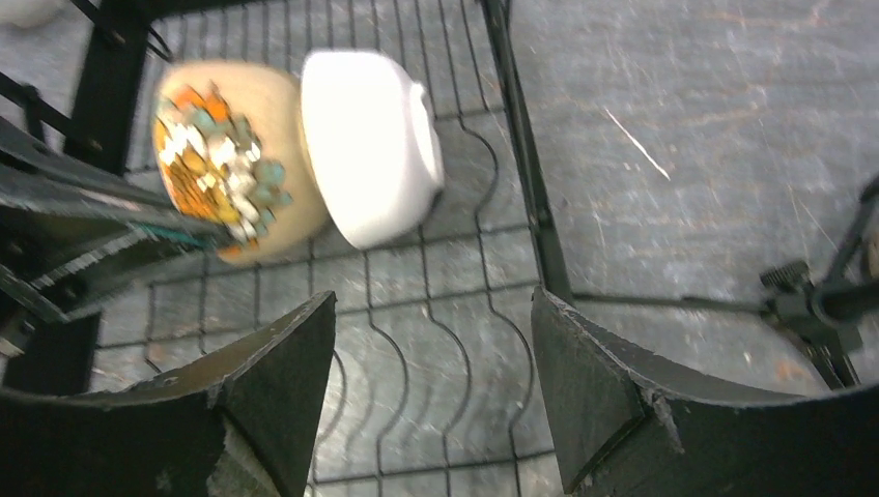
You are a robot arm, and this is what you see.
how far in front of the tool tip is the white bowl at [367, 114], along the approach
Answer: 10.4 cm.
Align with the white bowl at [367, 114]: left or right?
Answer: Left.
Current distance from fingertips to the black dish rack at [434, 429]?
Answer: 14.0 cm.
